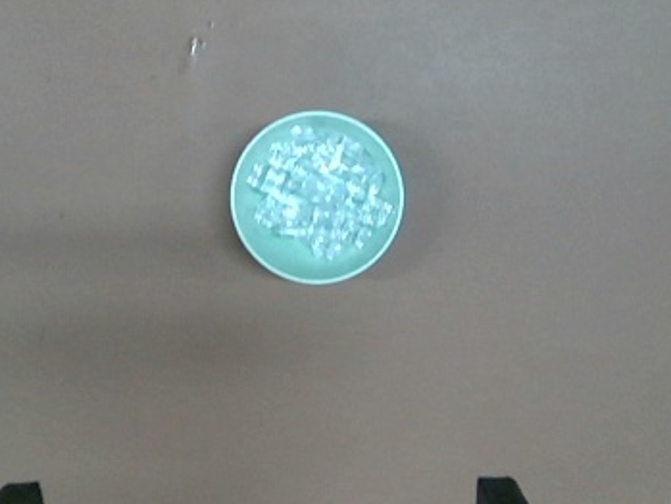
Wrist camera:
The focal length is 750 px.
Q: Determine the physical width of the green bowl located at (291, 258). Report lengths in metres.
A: 0.137 metres
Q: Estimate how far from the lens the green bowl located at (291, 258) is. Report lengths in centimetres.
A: 60.9 centimetres
